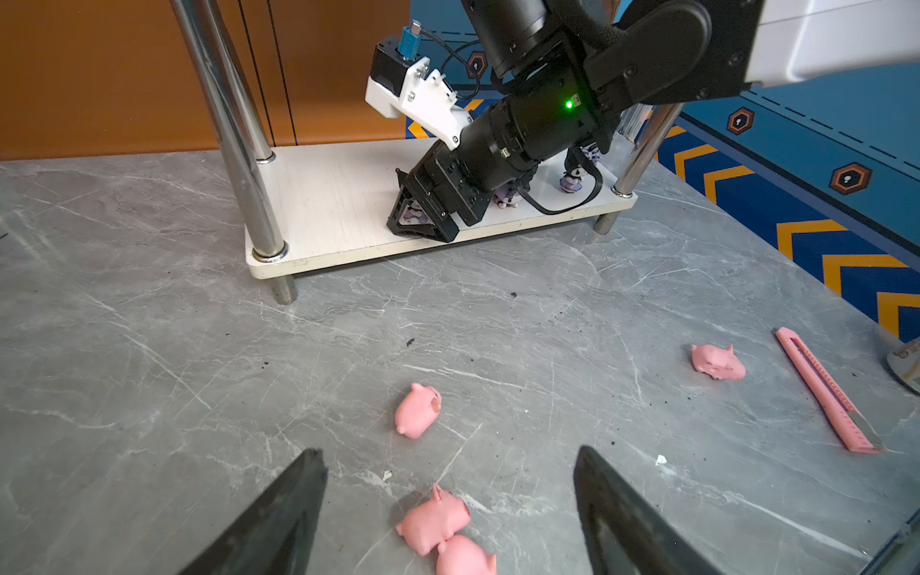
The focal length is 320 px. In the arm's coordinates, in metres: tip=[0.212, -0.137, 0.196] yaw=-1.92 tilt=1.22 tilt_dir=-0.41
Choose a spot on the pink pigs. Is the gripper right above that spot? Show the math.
Pink pigs: at (432, 520)
Where the gripper would land: (406, 543)
Gap right in the image ≈ 0.017 m
Gap up in the image ≈ 0.012 m
Image right, in the arm's axes = (cos(yaw), sin(yaw)) = (cos(-1.92), sin(-1.92)) = (-0.342, -0.940)
Image up, in the arm's axes = (-sin(yaw), cos(yaw)) = (0.940, -0.342)
Move = gap right * image right + gap up * image up = 0.017 * (-0.342, -0.940) + 0.012 * (0.940, -0.342) = (0.005, -0.020) m
Goal = tip + move = (0.212, -0.137) + (0.005, -0.020) = (0.217, -0.157) m
Length of the move = sqrt(0.005^2 + (-0.020)^2) = 0.021 m
Lined up (within 0.02 m)? 0.021 >= 0.02, so no
